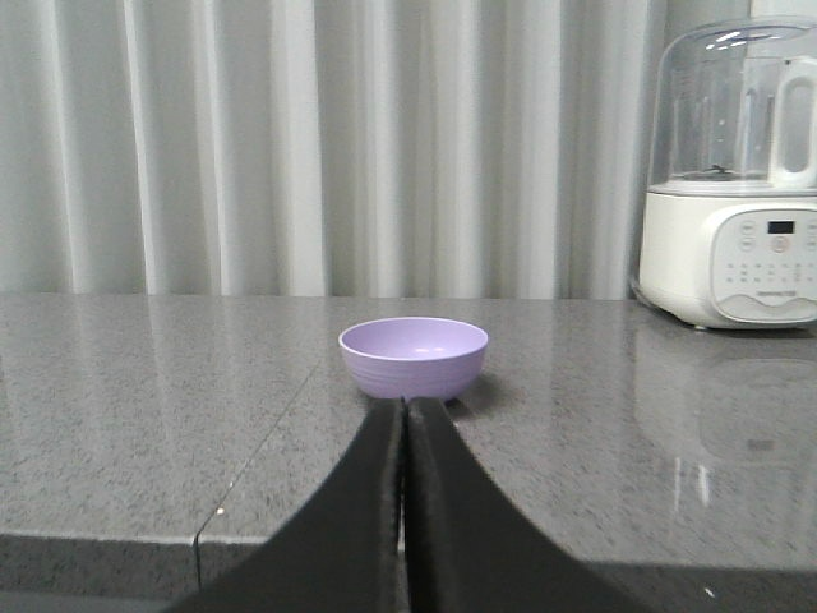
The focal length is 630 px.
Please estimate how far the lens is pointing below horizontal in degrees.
14 deg
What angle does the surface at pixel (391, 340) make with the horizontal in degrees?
63 deg
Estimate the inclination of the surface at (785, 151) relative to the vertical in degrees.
1 deg
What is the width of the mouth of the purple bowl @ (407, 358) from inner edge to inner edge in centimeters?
12.7 centimeters
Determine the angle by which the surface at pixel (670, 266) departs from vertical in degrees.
1 deg
